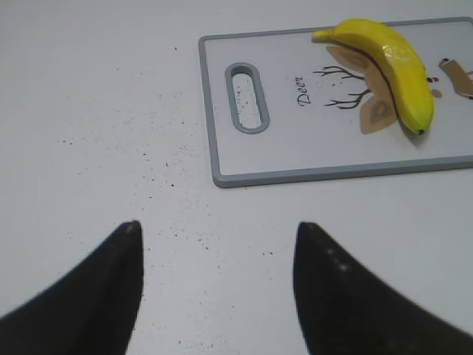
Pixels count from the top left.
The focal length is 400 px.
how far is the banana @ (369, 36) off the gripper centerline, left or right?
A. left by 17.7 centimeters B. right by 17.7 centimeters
B.

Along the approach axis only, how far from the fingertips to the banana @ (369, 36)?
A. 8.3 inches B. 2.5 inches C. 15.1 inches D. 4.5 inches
C.

